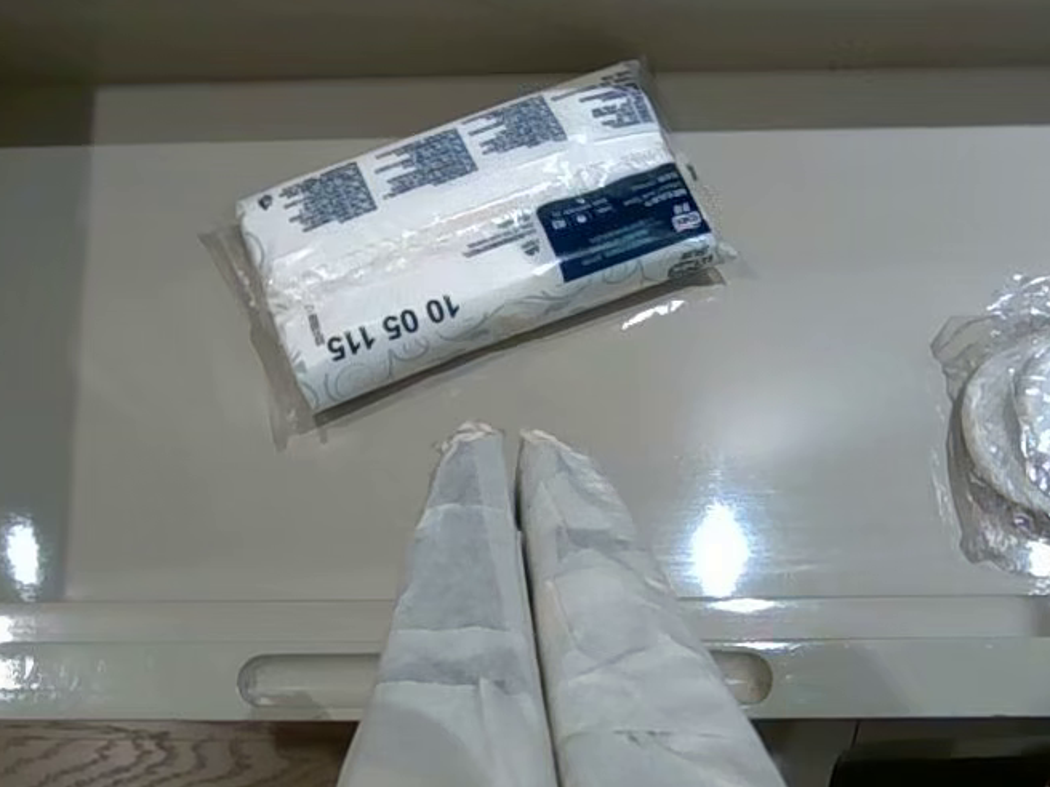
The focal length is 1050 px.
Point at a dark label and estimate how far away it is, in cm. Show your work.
Location: (625, 224)
Edges: (550, 245), (692, 195)
Apparent span = √((692 − 550)² + (245 − 195)²) = 151 px
Real span ≈ 6.6 cm
Depth = focal length × real span ÷ apparent span = 1050 × 6.6 ÷ 151 = 45.9 cm
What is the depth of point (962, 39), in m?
0.467
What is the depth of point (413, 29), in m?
0.458
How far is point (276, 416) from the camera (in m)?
0.464
